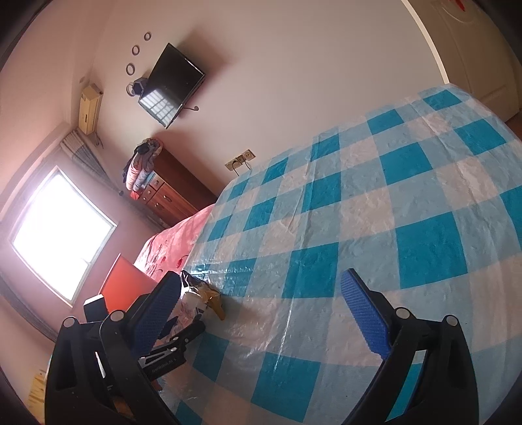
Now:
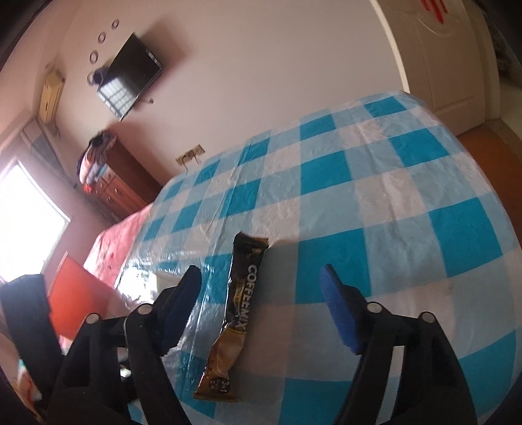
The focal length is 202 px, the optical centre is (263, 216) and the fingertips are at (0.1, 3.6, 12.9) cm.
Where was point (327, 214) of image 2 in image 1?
[418, 201]
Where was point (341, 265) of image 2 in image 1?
[439, 246]
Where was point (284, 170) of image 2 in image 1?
[364, 162]
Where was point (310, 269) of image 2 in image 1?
[410, 253]
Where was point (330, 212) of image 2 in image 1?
[420, 198]
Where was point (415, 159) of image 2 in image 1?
[481, 147]
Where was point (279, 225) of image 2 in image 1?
[372, 214]
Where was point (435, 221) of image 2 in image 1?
[506, 202]
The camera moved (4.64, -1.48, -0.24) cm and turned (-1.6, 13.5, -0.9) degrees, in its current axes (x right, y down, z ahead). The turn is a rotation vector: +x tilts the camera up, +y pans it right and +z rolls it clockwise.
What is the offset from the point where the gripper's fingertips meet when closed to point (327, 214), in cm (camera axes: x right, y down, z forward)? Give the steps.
Match in image 1: (418, 201)
Lens distortion: too large to triangulate
Depth by eye ≈ 17.3 cm
Right of the camera ≈ 5.7 cm
Down from the camera ≈ -0.1 cm
From the fingertips = (right, down, depth) - fingertips = (5.7, -0.1, 17.3) - (0.1, 3.6, 12.9) = (5.6, -3.7, 4.4) cm
If I closed now, would that point be between the fingertips? no
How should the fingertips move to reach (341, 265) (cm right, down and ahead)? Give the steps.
Match in image 1: (439, 246)
Lens distortion: too large to triangulate
Depth by eye ≈ 13.8 cm
Right of the camera ≈ 5.8 cm
Down from the camera ≈ 3.6 cm
From the fingertips = (right, down, depth) - fingertips = (5.8, 3.6, 13.8) - (0.1, 3.6, 12.9) = (5.7, 0.0, 0.9) cm
If I closed now, would that point be between the fingertips? no
